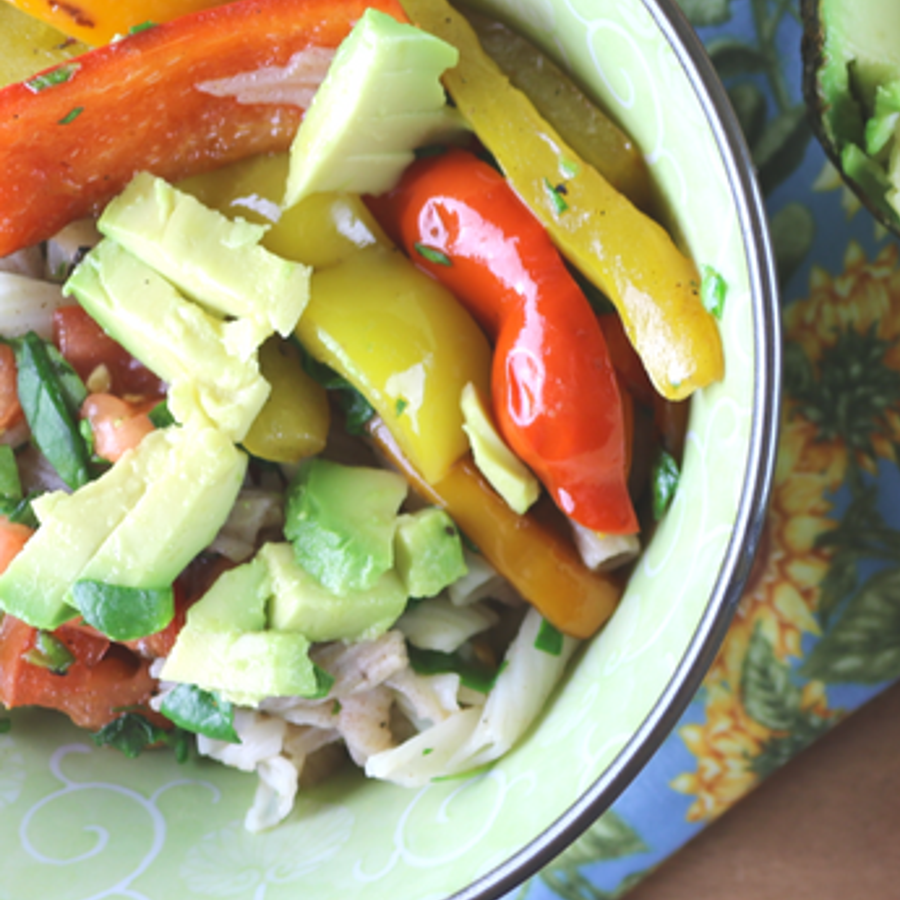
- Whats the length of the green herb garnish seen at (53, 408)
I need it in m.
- Approx. 0.022 m
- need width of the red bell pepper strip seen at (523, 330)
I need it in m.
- Approx. 0.014 m
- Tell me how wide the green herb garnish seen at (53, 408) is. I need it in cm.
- Approx. 0.9 cm
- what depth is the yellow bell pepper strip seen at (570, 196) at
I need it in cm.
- Approx. 23.2 cm
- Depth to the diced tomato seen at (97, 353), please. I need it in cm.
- Approx. 24.5 cm
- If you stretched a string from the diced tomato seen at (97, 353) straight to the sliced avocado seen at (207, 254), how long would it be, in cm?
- Approx. 2.7 cm
